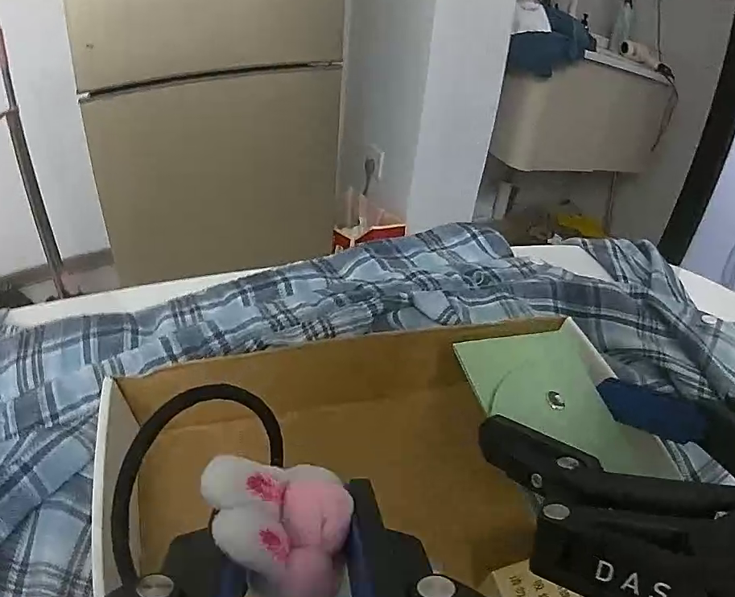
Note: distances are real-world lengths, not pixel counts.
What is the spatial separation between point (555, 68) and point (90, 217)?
1.441 metres

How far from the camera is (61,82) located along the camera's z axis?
108.1 centimetres

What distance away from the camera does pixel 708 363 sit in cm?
26.3

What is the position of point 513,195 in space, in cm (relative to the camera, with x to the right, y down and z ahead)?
(62.4, -44.4, 202.2)

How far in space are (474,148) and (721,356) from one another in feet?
3.764

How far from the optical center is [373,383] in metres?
0.244

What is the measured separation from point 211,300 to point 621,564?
25.6 centimetres

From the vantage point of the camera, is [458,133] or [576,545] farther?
[458,133]

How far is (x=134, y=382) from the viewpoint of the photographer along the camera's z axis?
0.195 m

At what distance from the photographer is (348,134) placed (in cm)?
158.2

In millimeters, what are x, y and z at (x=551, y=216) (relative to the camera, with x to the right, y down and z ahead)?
(834, -384, 2122)

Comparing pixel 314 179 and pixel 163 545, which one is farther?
pixel 314 179

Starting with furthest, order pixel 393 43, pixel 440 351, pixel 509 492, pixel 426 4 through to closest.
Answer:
pixel 393 43 → pixel 426 4 → pixel 440 351 → pixel 509 492

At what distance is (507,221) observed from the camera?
2016mm

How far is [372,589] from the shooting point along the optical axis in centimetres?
7.3

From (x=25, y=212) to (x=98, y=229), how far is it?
0.833 ft

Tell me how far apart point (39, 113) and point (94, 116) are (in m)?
0.537

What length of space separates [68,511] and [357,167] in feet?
4.874

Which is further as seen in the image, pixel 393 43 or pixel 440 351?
pixel 393 43

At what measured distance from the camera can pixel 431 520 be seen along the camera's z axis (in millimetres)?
201

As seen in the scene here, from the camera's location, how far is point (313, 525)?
9.7cm

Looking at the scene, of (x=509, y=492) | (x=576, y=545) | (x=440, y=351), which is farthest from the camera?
(x=440, y=351)

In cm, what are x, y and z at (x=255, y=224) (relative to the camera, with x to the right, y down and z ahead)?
(-25.0, -17.1, 109.9)
